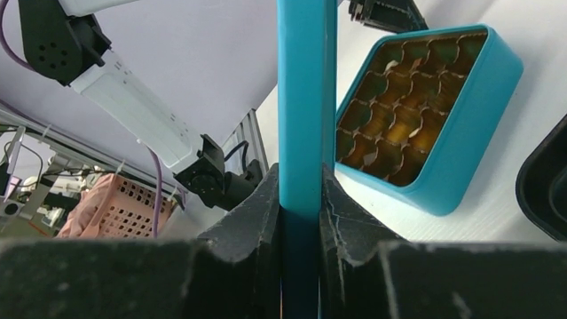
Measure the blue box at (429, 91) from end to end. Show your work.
Actual span: about 18.5 cm
Edge pixels: (382, 191), (461, 27)
Apparent span = sqrt((461 - 382)^2 + (191 - 27)^2) = 182 px
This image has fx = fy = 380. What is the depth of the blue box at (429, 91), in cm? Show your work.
Distance = focal length * actual span / apparent span = 380 * 18.5 / 182 = 38.6 cm
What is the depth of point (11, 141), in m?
0.79
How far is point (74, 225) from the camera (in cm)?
98.4
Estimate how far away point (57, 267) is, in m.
0.03
